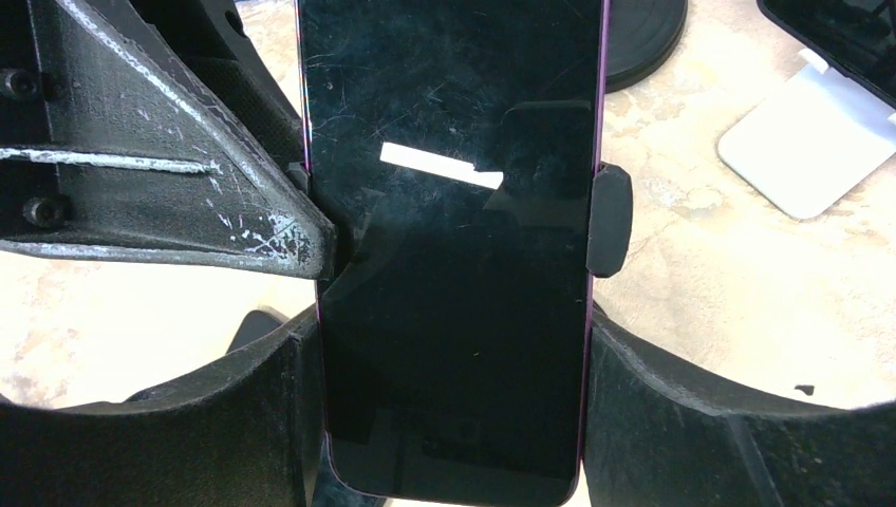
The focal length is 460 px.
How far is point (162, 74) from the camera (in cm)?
10.0
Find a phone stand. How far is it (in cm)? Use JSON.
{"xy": [813, 139], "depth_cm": 25.3}
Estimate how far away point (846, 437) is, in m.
0.045
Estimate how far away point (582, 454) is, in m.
0.124
